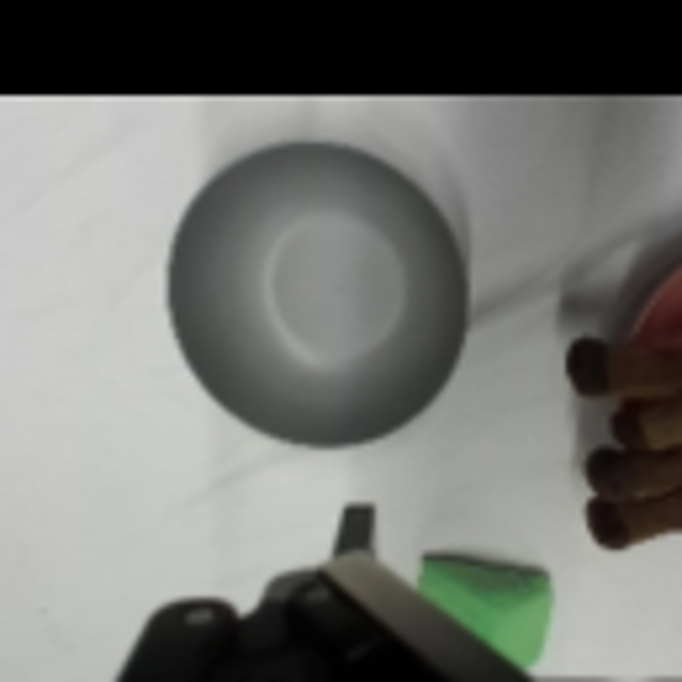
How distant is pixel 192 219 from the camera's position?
38.5 cm

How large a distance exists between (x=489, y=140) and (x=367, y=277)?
4.32 inches

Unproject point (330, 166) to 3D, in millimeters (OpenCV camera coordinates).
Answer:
(-5, -99, 390)

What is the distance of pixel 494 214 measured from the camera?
0.41 meters

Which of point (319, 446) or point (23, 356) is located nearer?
point (319, 446)

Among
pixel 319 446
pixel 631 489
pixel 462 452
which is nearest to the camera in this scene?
pixel 631 489

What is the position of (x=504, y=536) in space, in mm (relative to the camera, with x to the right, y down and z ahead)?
(121, 144, 450)

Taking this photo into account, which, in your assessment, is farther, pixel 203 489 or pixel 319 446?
pixel 203 489

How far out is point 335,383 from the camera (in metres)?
0.42

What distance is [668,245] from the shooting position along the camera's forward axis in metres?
0.39

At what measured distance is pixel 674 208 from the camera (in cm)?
38.6

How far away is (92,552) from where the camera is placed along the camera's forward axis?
20.19 inches

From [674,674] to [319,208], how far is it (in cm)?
44.0

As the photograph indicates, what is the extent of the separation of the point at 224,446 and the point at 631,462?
0.927 ft

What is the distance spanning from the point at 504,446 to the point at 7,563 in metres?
0.41

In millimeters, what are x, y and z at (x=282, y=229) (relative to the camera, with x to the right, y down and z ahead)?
(-34, -67, 418)

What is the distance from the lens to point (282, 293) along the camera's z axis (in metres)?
0.43

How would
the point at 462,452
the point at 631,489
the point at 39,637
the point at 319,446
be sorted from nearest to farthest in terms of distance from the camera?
the point at 631,489 → the point at 319,446 → the point at 462,452 → the point at 39,637

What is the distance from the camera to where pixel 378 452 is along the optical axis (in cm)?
45.3

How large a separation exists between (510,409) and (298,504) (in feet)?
0.56

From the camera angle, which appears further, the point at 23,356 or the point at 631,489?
the point at 23,356

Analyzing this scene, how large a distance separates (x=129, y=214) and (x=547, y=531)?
359 mm

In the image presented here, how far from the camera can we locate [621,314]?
40.3 centimetres
